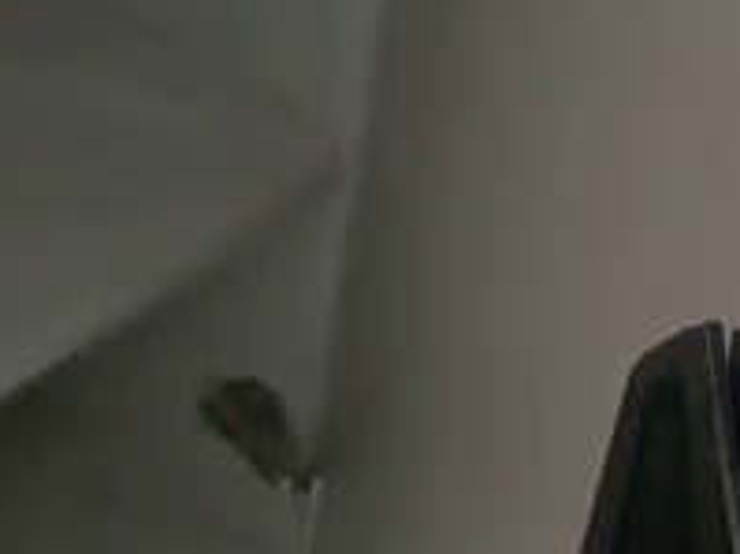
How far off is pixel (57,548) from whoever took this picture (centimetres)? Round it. The depth is 65 centimetres.
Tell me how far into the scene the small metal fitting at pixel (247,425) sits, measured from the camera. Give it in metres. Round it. I'd say 0.59 metres.
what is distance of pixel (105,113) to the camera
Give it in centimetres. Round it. That's 49 centimetres.
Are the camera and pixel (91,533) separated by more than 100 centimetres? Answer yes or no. No.
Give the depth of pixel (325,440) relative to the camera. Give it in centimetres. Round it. Maybe 55 centimetres.
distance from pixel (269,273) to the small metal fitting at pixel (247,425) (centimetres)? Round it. Approximately 9 centimetres.
